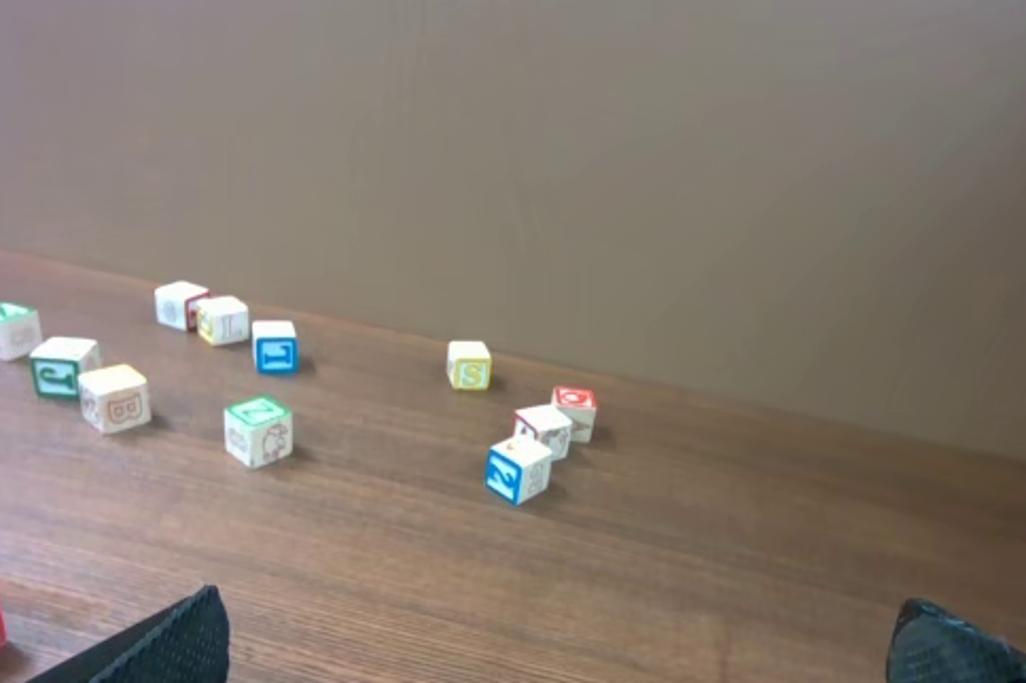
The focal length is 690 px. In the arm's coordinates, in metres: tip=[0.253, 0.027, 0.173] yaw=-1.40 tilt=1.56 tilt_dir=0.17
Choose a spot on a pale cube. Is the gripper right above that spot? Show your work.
Pale cube: at (115, 399)
Where the gripper would land: below the image
Gap right in the image ≈ -0.256 m
Gap up in the image ≈ 0.306 m
Image right, in the arm's axes = (cos(yaw), sin(yaw)) = (cos(-1.40), sin(-1.40)) = (0.170, -0.985)
Image up, in the arm's axes = (-sin(yaw), cos(yaw)) = (0.985, 0.170)
Move = gap right * image right + gap up * image up = -0.256 * (0.170, -0.985) + 0.306 * (0.985, 0.170) = (0.258, 0.304) m
Target = tip + move = (0.253, 0.027) + (0.258, 0.304) = (0.511, 0.331) m
Distance to move = sqrt(0.258^2 + 0.304^2) = 0.399 m
Lined up (within 0.02 m)? 0.399 >= 0.02, so no
